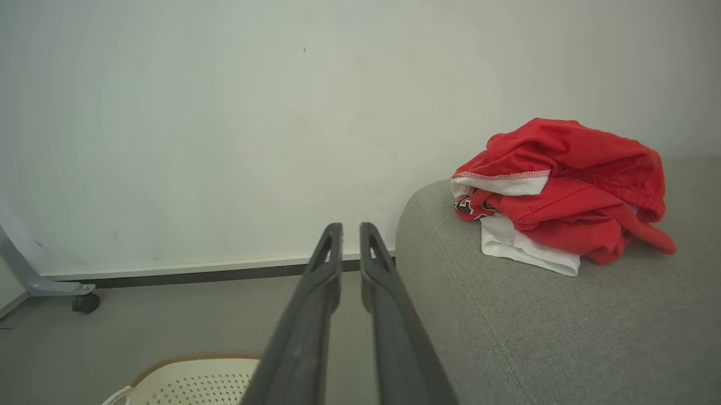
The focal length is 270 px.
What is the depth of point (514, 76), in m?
0.574
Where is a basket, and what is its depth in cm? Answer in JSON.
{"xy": [199, 378], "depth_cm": 47.2}
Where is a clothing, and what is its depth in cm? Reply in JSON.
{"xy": [569, 178], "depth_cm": 29.3}
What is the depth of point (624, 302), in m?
0.239
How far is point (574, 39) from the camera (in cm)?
53.9
